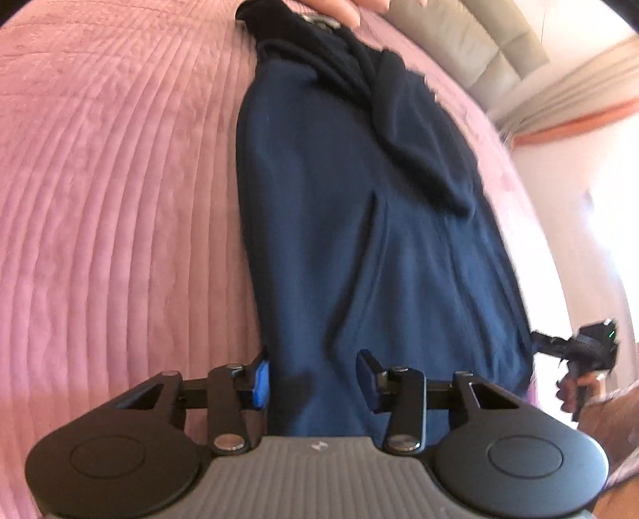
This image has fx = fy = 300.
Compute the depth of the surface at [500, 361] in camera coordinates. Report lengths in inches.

11.9

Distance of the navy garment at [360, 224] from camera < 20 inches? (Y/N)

Y

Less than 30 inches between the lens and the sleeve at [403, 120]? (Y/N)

Y

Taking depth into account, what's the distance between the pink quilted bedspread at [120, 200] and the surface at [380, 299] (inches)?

7.5

